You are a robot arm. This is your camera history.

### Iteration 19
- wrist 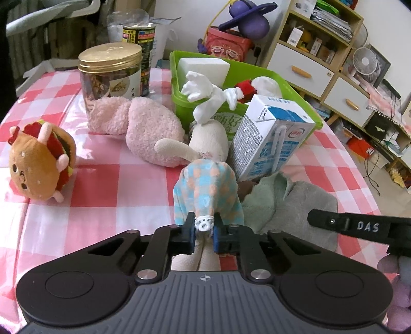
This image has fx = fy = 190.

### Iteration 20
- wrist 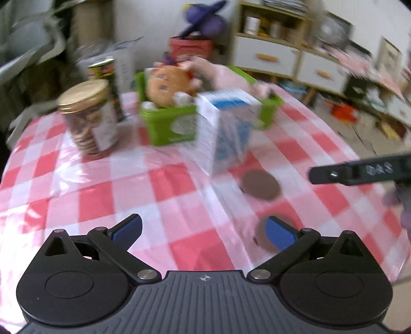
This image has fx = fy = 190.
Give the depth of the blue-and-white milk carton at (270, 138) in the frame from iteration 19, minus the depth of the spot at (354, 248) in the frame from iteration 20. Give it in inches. 4.0 inches
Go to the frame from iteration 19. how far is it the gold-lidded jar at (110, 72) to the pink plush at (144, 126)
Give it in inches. 3.0 inches
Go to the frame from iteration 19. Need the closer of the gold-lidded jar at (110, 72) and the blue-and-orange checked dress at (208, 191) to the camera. The blue-and-orange checked dress
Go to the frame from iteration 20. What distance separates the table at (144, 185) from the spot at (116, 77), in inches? 8.3 inches
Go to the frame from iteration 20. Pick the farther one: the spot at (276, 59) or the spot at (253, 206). The spot at (276, 59)
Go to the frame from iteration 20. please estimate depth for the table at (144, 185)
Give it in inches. 9.7 inches
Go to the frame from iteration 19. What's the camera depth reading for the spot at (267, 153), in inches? 7.3 inches
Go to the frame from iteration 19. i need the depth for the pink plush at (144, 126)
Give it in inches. 7.4 inches
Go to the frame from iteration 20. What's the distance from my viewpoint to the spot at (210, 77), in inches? 11.5 inches
